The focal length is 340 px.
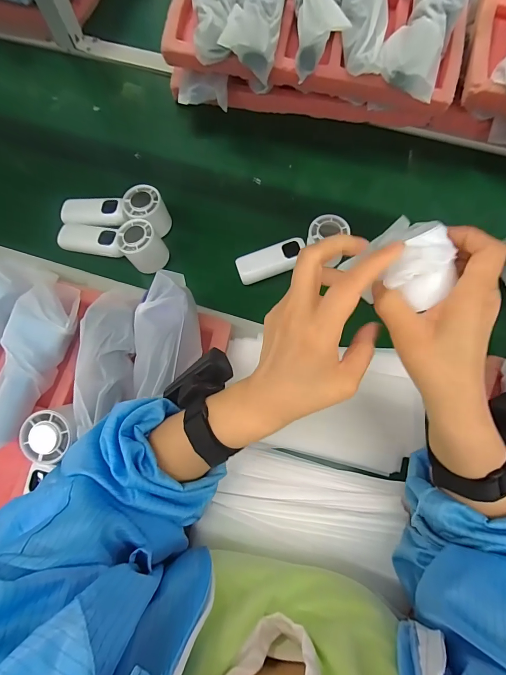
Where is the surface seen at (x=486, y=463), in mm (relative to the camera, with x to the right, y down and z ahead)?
(182, 98, 261)

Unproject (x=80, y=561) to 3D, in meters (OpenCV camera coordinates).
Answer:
(-0.112, 0.145, 0.218)

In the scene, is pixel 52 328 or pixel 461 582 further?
pixel 52 328

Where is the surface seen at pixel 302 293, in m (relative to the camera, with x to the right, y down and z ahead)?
(0.035, -0.031, 0.236)

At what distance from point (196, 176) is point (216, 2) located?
221 mm

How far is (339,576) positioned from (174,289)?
0.317 metres

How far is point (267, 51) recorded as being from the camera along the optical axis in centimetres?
45.4

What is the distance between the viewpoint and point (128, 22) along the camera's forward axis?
2.233 ft

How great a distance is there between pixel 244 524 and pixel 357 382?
0.699 feet

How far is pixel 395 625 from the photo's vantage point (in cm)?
25.3

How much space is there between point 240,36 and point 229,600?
24.72 inches

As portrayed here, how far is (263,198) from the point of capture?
611 mm

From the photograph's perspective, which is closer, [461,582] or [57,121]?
[461,582]

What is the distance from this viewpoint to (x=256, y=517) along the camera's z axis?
36.2 cm

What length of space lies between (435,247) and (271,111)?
0.470 meters

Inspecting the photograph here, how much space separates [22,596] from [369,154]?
2.280ft

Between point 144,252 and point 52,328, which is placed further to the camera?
point 144,252

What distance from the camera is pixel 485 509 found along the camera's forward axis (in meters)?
0.271

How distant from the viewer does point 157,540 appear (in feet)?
0.974

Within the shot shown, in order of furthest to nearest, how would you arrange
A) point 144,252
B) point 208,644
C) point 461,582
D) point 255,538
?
point 144,252 > point 255,538 > point 461,582 > point 208,644

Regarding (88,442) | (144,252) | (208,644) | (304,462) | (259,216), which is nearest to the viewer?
(208,644)

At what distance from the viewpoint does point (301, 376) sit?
0.239 metres

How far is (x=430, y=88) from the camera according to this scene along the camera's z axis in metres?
0.440
